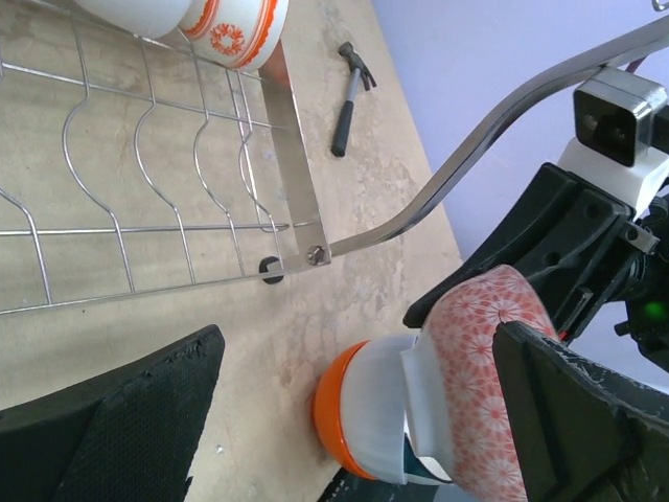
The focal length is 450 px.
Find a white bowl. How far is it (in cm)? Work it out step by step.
Location: (233, 28)
Endpoints: (186, 35), (279, 35)
Size in the image = 279 - 186 = 93 px
Real size ≈ 5.6 cm
Distance from the camera = focal length * real size / size in the image = 450 * 5.6 / 93 = 27.1 cm
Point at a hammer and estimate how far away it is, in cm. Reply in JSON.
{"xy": [359, 70], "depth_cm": 57.6}
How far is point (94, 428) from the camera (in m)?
0.084
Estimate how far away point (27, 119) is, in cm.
25.5
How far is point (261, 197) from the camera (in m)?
0.399
